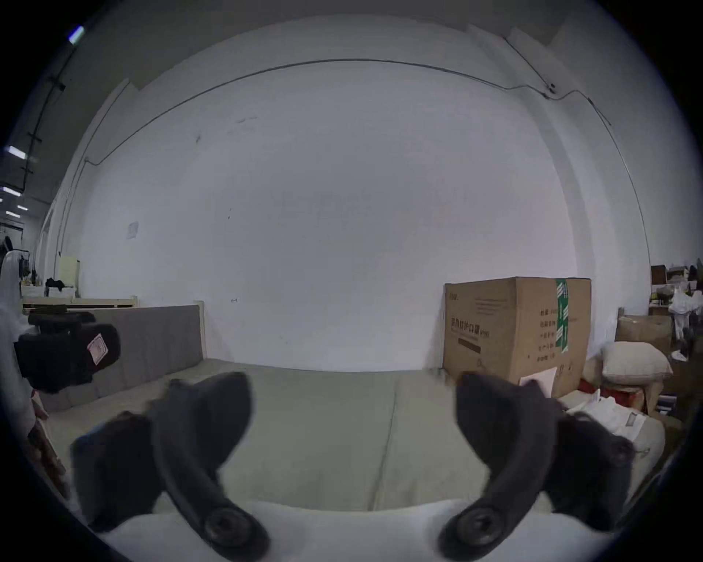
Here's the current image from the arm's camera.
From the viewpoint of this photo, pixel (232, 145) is 122.3 centimeters away.
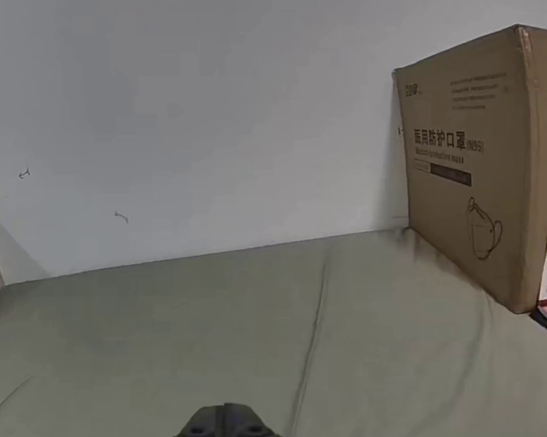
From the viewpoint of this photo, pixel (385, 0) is 98.9 centimeters away.
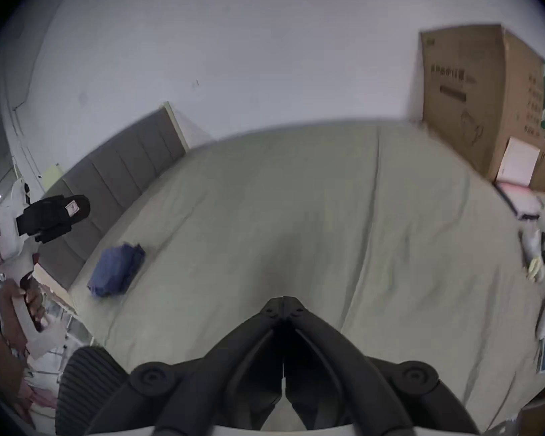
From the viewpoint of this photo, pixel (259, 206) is 48.1 centimeters away.
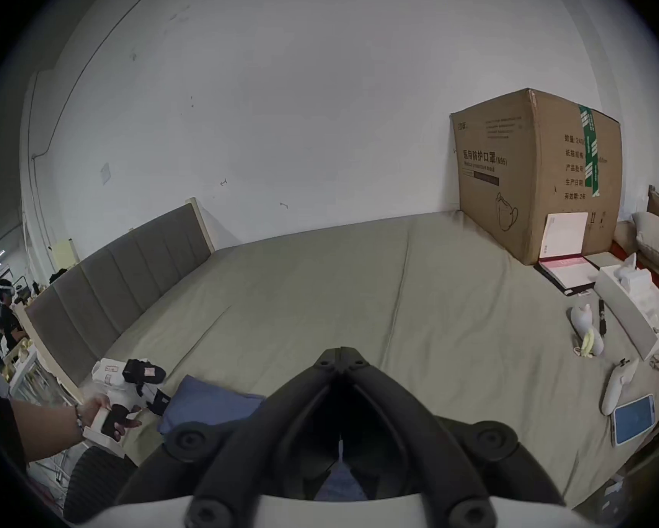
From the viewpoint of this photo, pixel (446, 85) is 70.0 centimeters away.
